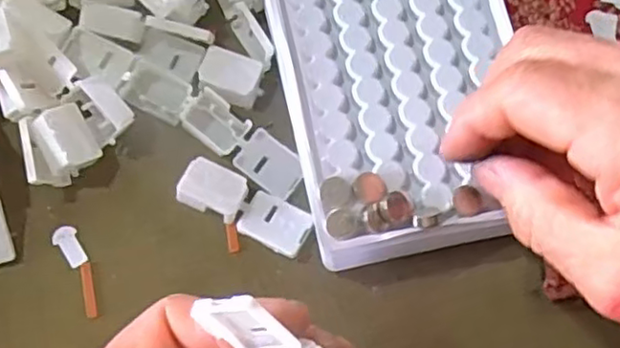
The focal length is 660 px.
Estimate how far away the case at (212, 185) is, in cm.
26.4
